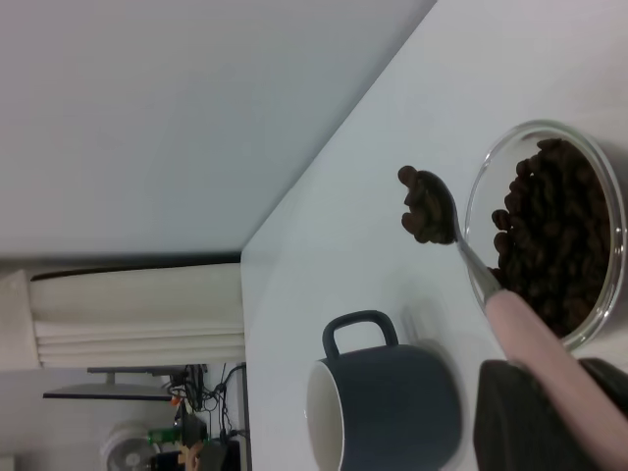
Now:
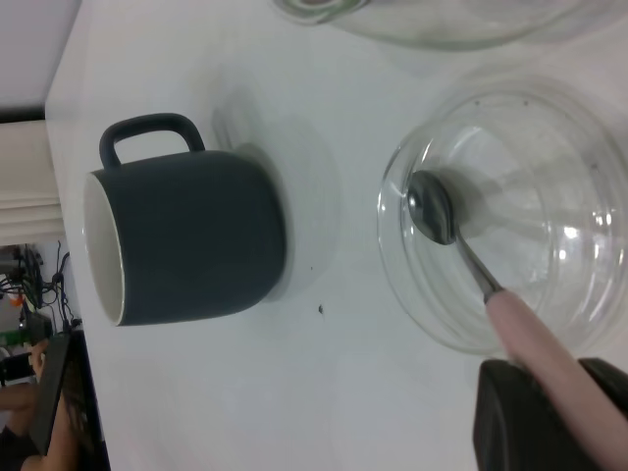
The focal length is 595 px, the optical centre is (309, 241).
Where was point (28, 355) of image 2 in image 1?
[178, 454]
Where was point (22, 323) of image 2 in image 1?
[176, 422]
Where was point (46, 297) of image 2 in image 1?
[207, 404]
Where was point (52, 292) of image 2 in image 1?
[213, 400]
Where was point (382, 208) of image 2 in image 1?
hidden
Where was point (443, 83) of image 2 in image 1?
[599, 348]
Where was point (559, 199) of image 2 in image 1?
out of view
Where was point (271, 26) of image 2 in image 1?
[459, 262]
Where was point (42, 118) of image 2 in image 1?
[238, 261]
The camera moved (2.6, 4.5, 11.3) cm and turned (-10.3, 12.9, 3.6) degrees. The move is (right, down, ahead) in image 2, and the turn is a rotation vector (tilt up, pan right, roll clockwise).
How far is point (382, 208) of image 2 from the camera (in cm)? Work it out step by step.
In image 1: hidden, so can't triangulate
Depth by eye ≈ 25.0 cm
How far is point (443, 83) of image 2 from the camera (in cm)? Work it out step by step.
In image 1: (599, 348)
Lens distortion: small
Corrected for the turn = (599, 348) rotated by (10.3, -12.9, -3.6) degrees = (447, 223)
Disparity in y = 223 - 83 = 140 px
Pixels from centre = 223 - 241 = -18 px
Depth = (focal length * move down - pixels from centre * move ahead) / disparity = (595 * 4.5 - (-18) * 11.3) / 140 = (2677.5 - (-203.4)) / 140 = 2880.9 / 140 = 20.6 cm
